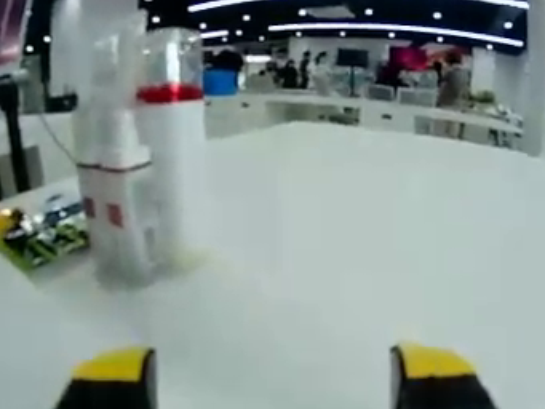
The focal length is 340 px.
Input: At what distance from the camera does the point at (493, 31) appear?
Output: Around 382 centimeters.
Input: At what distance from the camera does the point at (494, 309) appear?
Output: Around 19 centimeters.
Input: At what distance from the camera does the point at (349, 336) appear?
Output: Around 18 centimeters.
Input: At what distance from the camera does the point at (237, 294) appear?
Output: Around 22 centimeters.
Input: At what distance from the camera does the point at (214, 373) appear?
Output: Around 15 centimeters.
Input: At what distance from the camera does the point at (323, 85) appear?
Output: Around 342 centimeters.
